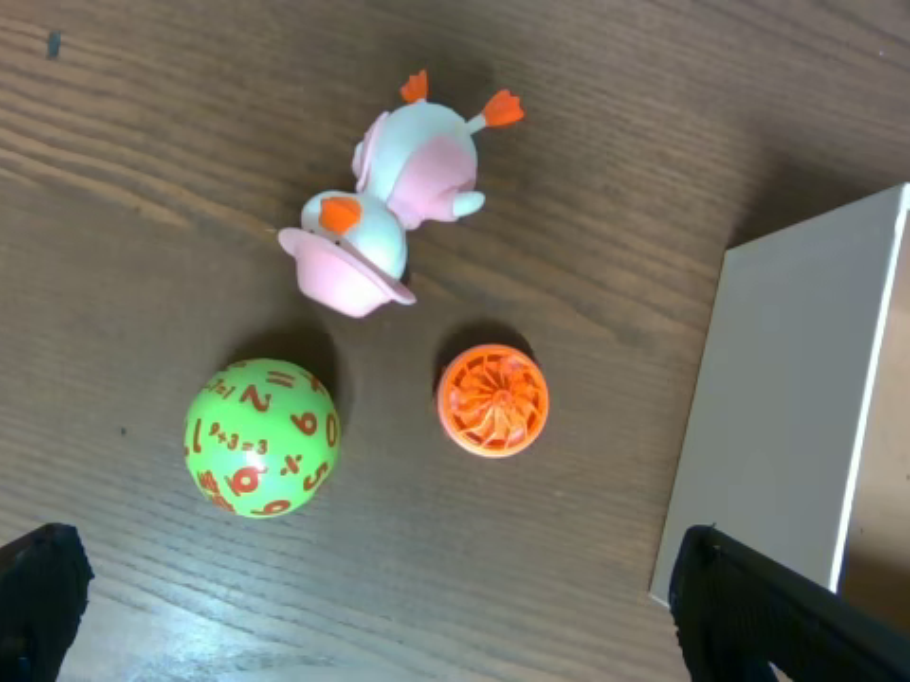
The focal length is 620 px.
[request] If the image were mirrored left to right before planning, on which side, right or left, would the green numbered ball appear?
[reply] Right
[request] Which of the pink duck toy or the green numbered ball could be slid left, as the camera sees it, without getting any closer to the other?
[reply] The green numbered ball
